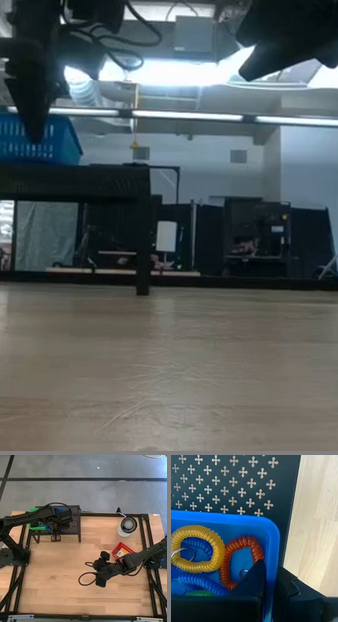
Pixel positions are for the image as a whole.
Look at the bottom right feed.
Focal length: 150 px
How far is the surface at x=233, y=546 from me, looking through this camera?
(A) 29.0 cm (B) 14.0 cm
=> B
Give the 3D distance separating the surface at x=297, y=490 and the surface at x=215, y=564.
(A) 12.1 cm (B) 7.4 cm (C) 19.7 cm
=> C
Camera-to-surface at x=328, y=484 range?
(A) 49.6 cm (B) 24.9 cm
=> B
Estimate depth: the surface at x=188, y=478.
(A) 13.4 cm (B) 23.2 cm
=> A
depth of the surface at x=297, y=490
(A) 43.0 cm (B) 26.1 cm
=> B
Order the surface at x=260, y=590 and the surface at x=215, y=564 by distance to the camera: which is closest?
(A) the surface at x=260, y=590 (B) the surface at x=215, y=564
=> A
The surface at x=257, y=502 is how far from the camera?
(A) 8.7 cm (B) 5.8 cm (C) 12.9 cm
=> C
